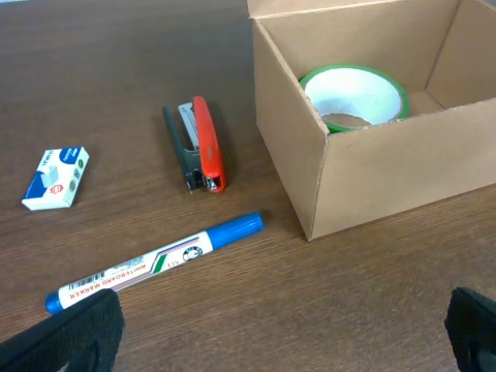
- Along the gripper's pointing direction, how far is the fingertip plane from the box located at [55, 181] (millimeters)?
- I'd say 154 millimeters.
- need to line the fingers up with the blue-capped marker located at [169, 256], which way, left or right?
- It's left for the blue-capped marker located at [169, 256].
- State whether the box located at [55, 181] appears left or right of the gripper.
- The box located at [55, 181]? left.
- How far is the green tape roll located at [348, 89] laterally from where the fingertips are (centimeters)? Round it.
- 5 centimeters to the right.
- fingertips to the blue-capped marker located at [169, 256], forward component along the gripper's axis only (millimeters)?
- 103 millimeters forward.
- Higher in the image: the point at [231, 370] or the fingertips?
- The fingertips are higher in the image.
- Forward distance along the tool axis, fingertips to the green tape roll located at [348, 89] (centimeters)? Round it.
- Something like 22 centimeters.
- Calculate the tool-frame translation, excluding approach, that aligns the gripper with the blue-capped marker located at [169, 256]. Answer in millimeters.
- Go 76 millimeters to the left and 63 millimeters down.
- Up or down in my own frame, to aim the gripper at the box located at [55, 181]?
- To aim directly at the box located at [55, 181], the end effector must shift, in its own frame, down.
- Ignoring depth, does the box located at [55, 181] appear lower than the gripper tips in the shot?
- No.
